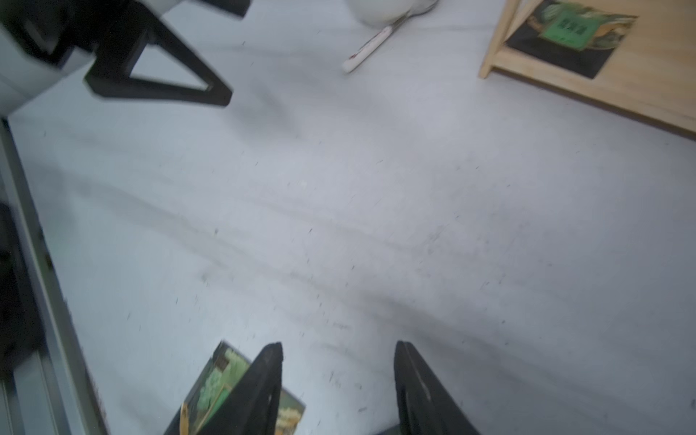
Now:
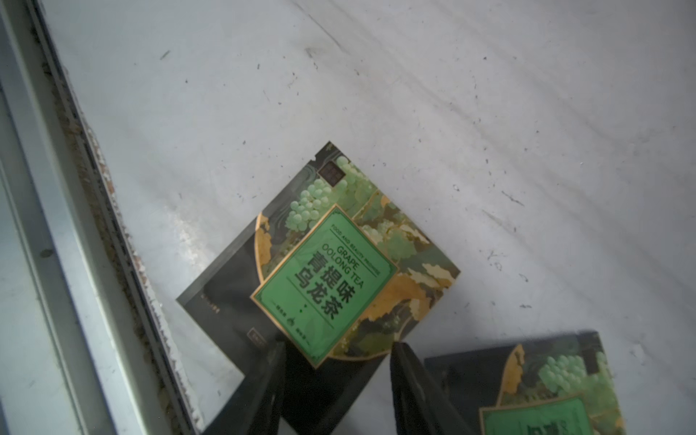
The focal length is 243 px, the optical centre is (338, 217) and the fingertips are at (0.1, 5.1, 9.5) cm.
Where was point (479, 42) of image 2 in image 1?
[306, 221]
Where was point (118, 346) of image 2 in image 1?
out of view
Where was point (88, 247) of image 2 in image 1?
out of view
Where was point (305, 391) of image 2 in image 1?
out of view
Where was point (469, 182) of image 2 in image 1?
[310, 325]
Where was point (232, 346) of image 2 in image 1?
out of view
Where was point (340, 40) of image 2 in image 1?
[222, 261]
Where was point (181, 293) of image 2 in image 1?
out of view
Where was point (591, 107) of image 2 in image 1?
[390, 229]
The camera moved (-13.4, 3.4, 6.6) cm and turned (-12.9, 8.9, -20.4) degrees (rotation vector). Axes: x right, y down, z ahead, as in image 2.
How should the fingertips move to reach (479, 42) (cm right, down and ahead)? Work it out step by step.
Match in image 1: (306, 221)
Lens distortion: small
Corrected for the turn = (306, 221) rotated by (12.9, -8.9, 20.4) degrees = (276, 147)
Parallax in x = 276 - 479 = -203 px
Pixels from centre = 276 - 338 = -62 px
Depth = (focal length * move right - pixels from centre * move ahead) / parallax = (243 * (-13.4) - (-62) * 6.6) / (-203) = (-3256.2 - (-409.2)) / (-203) = -2847 / (-203) = 14.0 cm
Right of the camera: about 8.2 cm
Down from the camera: about -9.4 cm
Offset = (right, down, depth) - fingertips = (8.2, -9.4, 14.0) - (0.1, 5.1, 9.5) = (8.1, -14.5, 4.5) cm
If I closed now, would that point be between the fingertips? no
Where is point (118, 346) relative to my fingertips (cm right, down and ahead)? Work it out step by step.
Match in image 1: out of view, so can't triangulate
Estimated depth: about 9.2 cm
Right of the camera: about -8.3 cm
Down from the camera: about 4.5 cm
Offset = (right, down, depth) - fingertips = (-8.3, 4.5, 9.2) - (0.1, 5.1, 9.5) = (-8.4, -0.6, -0.3) cm
If I closed now, would that point be between the fingertips? no
